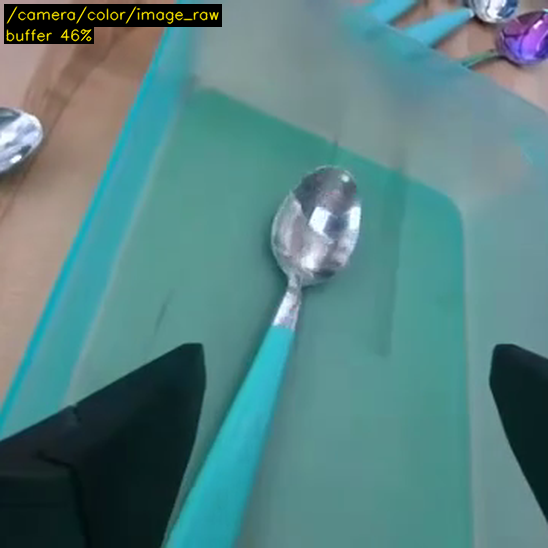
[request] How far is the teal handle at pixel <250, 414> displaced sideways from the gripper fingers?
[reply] 3.0 centimeters left
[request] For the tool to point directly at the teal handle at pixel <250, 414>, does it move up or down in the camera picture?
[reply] down
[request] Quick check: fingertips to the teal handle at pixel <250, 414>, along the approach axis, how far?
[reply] ~5.0 centimeters
